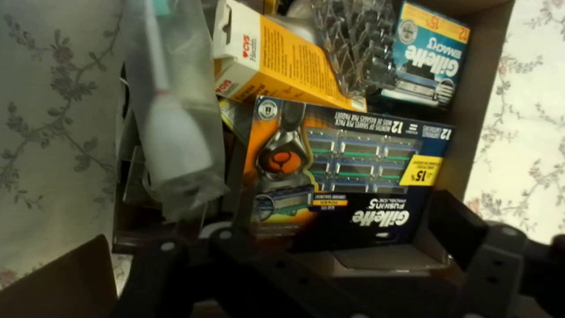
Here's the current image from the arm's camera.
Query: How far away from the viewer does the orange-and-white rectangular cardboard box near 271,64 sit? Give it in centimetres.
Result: 22.1 cm
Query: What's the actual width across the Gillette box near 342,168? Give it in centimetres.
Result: 12.5 cm
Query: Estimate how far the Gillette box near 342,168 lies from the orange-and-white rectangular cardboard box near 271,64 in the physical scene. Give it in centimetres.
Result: 10.4 cm
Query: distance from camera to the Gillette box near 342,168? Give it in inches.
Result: 10.6 in
